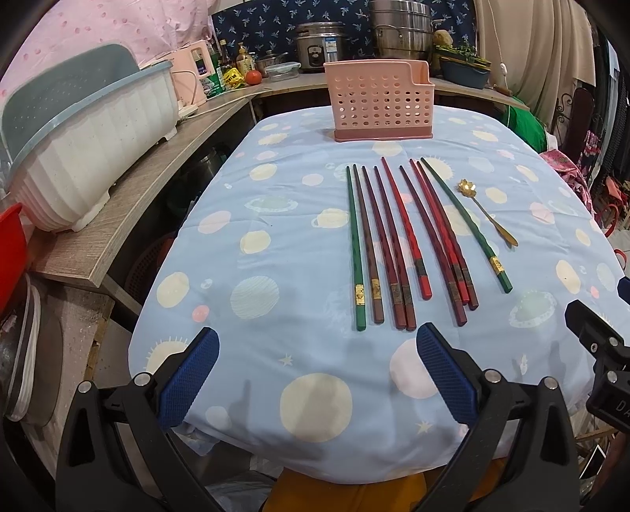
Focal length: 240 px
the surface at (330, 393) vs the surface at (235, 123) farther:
the surface at (235, 123)
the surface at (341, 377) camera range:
16.1 centimeters
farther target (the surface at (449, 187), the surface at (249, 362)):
the surface at (449, 187)
